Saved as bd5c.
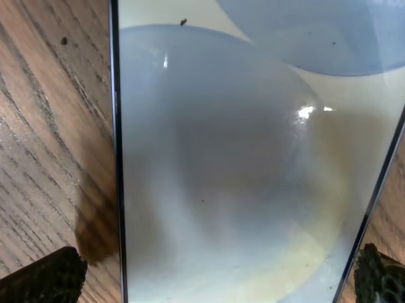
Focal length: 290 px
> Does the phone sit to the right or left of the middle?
Right.
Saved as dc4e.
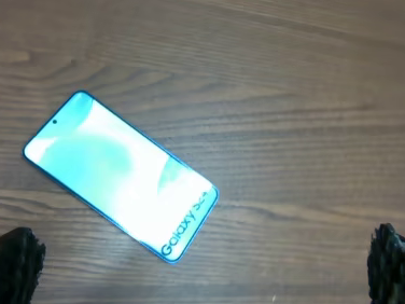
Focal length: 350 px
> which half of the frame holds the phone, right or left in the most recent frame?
Left.
